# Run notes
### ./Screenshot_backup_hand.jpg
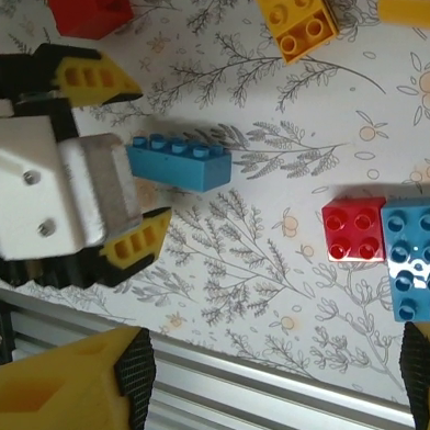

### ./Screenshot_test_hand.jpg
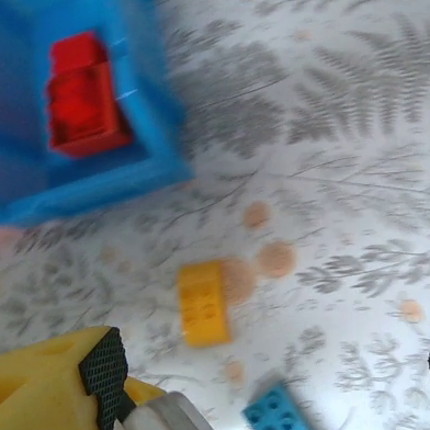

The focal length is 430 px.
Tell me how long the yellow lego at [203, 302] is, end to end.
~2.5 inches

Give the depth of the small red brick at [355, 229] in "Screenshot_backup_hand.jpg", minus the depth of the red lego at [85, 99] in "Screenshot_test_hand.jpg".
-4.7 inches

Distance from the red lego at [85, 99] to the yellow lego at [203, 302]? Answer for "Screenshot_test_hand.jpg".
~7.5 inches

